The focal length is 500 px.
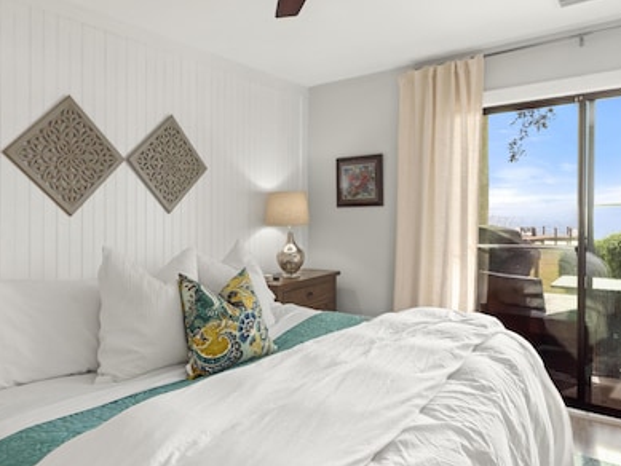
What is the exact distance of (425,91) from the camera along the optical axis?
372 centimetres

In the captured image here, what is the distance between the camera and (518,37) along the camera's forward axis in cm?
332

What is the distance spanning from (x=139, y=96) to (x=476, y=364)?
2.42m

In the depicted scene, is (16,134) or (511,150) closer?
(16,134)

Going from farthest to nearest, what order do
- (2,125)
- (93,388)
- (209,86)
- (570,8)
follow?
1. (209,86)
2. (570,8)
3. (2,125)
4. (93,388)

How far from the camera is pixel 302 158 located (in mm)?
4360

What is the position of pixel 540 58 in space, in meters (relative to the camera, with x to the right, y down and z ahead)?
(1.49, -1.12, 3.35)

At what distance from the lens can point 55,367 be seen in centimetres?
180

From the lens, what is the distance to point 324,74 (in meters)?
4.04

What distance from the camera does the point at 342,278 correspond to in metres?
4.18

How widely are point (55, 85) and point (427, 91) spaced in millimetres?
2397

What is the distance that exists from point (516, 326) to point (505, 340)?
5.39ft

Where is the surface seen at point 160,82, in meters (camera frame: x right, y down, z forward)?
(-0.91, -0.91, 3.17)

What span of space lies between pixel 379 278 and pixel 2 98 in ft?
8.89

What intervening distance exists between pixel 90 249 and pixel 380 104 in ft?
7.89

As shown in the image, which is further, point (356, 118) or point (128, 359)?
point (356, 118)

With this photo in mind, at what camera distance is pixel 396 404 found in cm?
128

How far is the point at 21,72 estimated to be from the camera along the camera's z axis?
2493 millimetres

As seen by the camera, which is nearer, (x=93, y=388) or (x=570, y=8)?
(x=93, y=388)

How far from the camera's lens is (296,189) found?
4307 mm

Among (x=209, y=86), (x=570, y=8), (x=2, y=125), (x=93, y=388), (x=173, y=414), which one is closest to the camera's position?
(x=173, y=414)

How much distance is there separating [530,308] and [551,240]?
0.50 m

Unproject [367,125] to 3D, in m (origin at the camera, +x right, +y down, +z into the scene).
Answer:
(0.46, -0.84, 4.07)
